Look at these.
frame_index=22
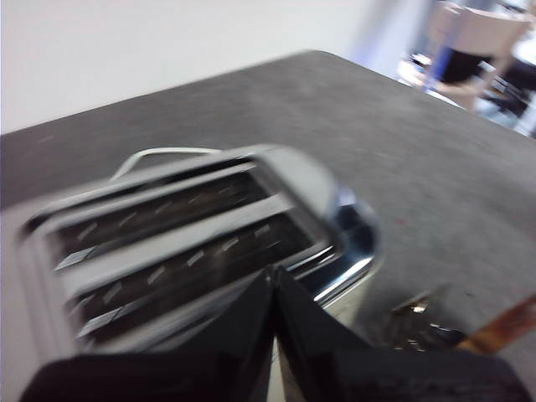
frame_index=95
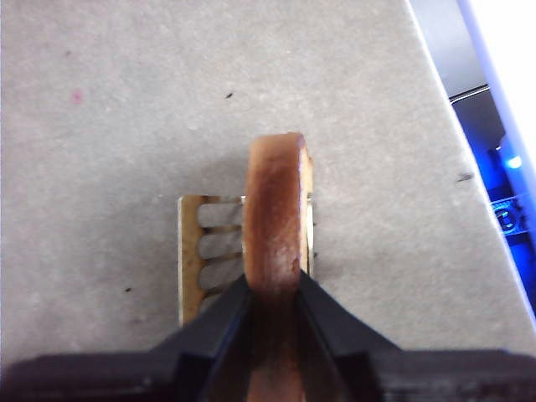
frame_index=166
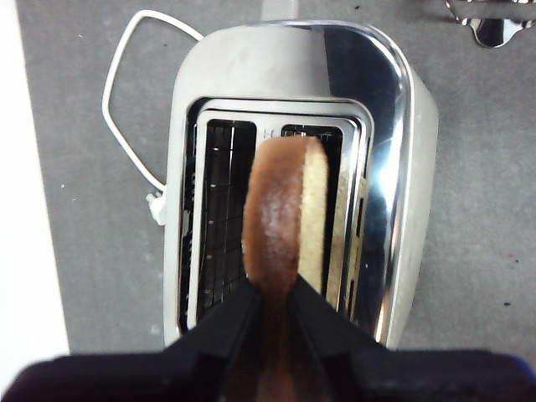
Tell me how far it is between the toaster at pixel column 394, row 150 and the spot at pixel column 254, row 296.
11.8 cm
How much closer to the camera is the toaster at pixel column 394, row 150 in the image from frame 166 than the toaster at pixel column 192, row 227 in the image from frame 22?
5.3 cm
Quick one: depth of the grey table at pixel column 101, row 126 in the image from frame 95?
29.9 cm
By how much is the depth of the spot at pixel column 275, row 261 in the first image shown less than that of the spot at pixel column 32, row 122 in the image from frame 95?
8.1 cm
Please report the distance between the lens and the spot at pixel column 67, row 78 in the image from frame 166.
55.0 cm
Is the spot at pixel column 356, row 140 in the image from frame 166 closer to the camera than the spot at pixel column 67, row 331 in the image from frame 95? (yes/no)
yes
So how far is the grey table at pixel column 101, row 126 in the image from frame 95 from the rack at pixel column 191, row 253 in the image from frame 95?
14.8 cm
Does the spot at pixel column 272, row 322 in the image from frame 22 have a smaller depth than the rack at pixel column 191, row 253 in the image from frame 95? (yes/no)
yes
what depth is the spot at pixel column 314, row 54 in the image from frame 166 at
20.1 cm
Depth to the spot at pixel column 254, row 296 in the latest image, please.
10.7 cm
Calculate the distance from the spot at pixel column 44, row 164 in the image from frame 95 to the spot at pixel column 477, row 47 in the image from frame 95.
32.8 cm
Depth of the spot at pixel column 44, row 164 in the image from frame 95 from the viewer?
31.5 cm
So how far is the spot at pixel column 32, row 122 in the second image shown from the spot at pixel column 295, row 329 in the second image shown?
31.2 cm
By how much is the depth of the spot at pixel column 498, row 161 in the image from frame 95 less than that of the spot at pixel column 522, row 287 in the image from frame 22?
25.5 cm
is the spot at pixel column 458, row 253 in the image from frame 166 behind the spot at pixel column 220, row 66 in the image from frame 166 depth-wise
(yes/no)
yes
